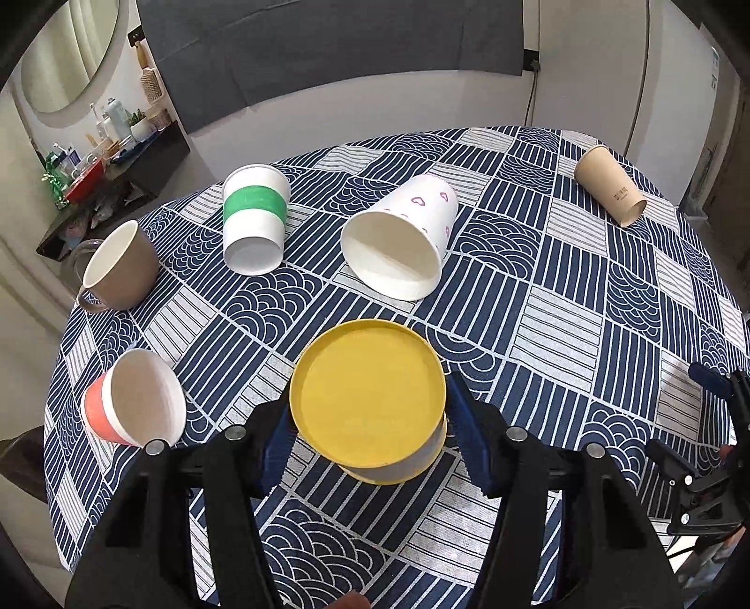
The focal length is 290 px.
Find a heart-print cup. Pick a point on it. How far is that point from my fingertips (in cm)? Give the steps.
Where the fingertips would meet: at (373, 380), depth ~ 13.1 cm
Heart-print cup: at (399, 237), depth ~ 18.5 cm
Forward = object depth - fingertip depth = 18.5 - 13.1 = 5.4 cm
Right of the fingertips ~ 1.7 cm
Down from the fingertips ~ -7.9 cm
Distance = sqrt(forward**2 + right**2 + down**2) = sqrt(5.4**2 + 1.7**2 + (-7.9)**2) = 9.7 cm
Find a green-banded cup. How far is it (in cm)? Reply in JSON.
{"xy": [253, 218], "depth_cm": 21.6}
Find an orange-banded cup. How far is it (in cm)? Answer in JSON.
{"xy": [134, 401], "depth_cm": 13.8}
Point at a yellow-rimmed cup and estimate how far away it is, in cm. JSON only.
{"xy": [371, 398], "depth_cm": 9.3}
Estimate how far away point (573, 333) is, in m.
0.184
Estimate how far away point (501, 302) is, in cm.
20.7
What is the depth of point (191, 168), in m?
0.797
